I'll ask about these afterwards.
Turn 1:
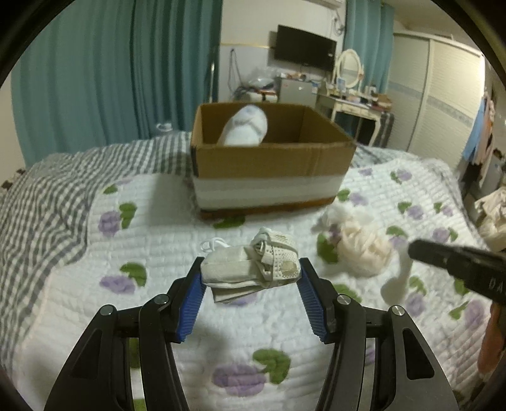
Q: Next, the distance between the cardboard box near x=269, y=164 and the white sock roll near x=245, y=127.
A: Approx. 0.080 m
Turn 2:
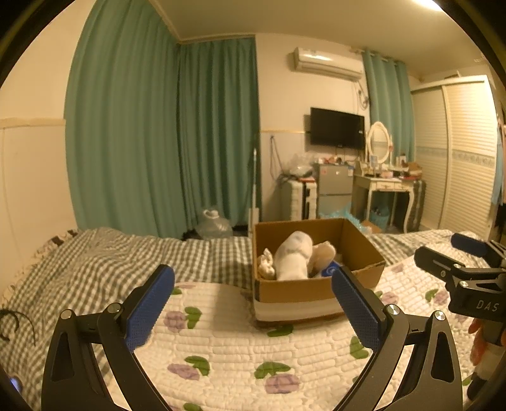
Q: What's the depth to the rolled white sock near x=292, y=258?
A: Approx. 0.313 m
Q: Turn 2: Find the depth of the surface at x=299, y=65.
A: Approx. 1.675 m
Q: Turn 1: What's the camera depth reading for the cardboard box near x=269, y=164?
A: Approx. 0.217 m
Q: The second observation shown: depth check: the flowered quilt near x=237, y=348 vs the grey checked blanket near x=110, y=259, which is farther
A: The grey checked blanket
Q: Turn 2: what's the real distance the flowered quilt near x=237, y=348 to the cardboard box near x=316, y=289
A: Approx. 0.152 m
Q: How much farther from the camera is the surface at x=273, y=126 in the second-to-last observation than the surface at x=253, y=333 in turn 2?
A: 0.092 m
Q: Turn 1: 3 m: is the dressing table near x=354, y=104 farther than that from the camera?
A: No
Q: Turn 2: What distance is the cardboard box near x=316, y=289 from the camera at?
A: Approx. 0.251 m
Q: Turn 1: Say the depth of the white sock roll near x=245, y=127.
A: Approx. 0.253 m
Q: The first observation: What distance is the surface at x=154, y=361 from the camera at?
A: Approx. 0.042 m
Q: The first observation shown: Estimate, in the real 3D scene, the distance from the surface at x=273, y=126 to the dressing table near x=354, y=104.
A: Approx. 1.910 m
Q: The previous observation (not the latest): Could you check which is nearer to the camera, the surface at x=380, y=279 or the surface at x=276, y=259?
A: The surface at x=276, y=259
